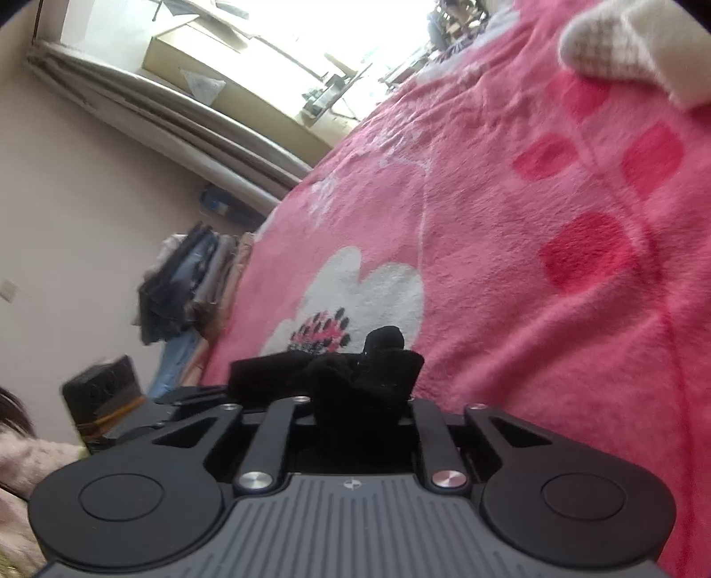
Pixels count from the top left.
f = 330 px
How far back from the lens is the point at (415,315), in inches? 7.6
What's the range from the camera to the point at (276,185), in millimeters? 1630
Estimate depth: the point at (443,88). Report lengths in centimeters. 31.5
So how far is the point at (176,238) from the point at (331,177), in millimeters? 406
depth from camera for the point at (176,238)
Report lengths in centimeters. 65.9
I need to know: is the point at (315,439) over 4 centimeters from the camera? yes
